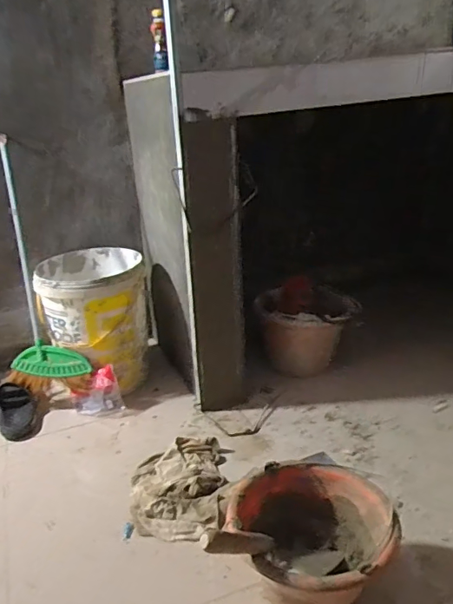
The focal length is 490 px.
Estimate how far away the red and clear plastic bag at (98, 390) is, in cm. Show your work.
Endpoints: (72, 401), (119, 386)
Actual size ≈ 12.8 cm
Size in pixels = √((119 − 72)² + (401 − 386)²) = 49 px
Depth = focal length × actual size ÷ size in pixels = 490 × 12.8 ÷ 49 = 128.0 cm
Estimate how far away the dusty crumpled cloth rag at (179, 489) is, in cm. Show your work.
Endpoints: (179, 436), (179, 541)
Actual size ≈ 22.3 cm
Size in pixels = 541 − 436 = 105 px
Depth = focal length × actual size ÷ size in pixels = 490 × 22.3 ÷ 105 = 104.1 cm
